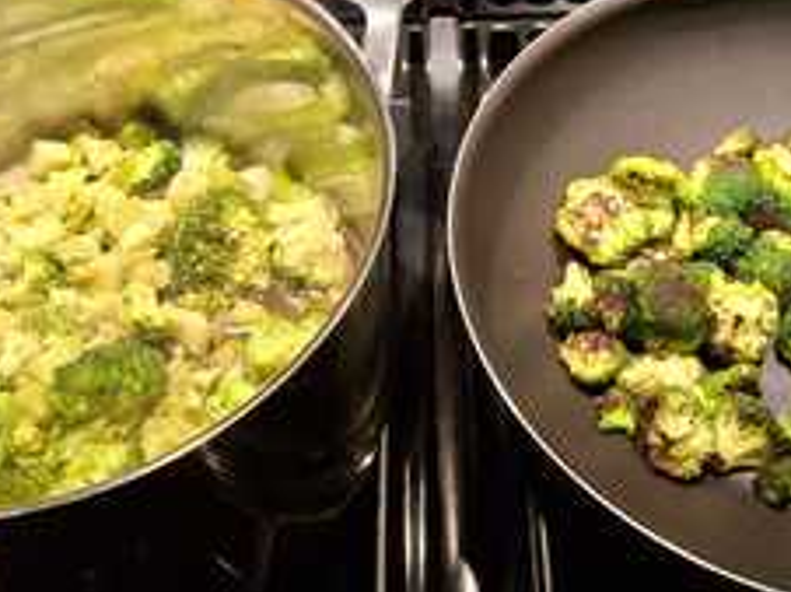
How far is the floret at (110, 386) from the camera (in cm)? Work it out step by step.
Edge pixels: (53, 380), (169, 380)
Real size: about 4.1 cm
Size in pixels = 169 - 53 = 116 px
Focal length: about 1200 px
Distance from the camera = focal length * real size / size in pixels = 1200 * 4.1 / 116 = 42.4 cm
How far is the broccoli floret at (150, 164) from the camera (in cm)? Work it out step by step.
Edge pixels: (122, 167), (178, 167)
Real size: about 2.3 cm
Size in pixels = 178 - 122 = 56 px
Distance from the camera = focal length * real size / size in pixels = 1200 * 2.3 / 56 = 49.3 cm
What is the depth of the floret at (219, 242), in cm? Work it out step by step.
Edge pixels: (212, 191), (212, 292)
Real size: about 3.9 cm
Size in pixels = 292 - 191 = 101 px
Distance from the camera = focal length * real size / size in pixels = 1200 * 3.9 / 101 = 46.3 cm
